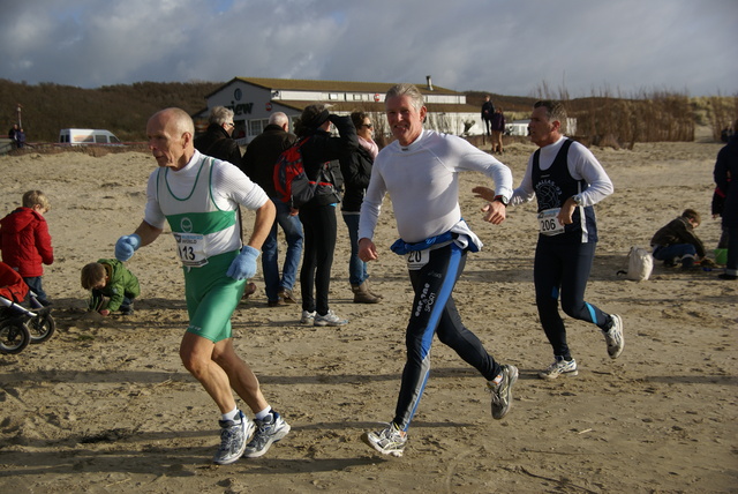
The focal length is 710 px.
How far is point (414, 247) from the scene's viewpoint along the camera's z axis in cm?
431

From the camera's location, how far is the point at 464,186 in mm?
17969

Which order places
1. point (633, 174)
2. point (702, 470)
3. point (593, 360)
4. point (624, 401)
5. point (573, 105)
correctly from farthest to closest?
point (573, 105) → point (633, 174) → point (593, 360) → point (624, 401) → point (702, 470)

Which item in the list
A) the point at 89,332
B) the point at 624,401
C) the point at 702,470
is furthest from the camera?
the point at 89,332

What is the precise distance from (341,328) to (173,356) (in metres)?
1.69

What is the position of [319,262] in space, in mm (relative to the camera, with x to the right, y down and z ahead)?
(-478, 152, 6934)

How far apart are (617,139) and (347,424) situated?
2641 centimetres

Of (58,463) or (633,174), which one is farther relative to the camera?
(633,174)

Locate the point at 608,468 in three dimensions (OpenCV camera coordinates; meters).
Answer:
(1.32, 1.22, 3.91)

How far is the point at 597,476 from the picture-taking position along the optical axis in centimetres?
381

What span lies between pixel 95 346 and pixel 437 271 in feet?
13.1

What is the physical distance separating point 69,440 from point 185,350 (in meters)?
1.32

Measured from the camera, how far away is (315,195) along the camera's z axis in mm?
6812

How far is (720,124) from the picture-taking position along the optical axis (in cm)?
3312

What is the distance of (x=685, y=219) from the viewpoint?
990 centimetres

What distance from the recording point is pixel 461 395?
5.19 m

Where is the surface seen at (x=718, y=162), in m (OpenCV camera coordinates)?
(4.50, -1.09, 9.12)

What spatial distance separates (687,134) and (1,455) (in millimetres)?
34303

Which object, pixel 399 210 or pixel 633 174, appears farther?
pixel 633 174

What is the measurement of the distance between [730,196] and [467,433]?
6.15 meters

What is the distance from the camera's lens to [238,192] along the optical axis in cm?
407

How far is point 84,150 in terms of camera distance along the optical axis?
23.1m

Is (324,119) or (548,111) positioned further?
(324,119)
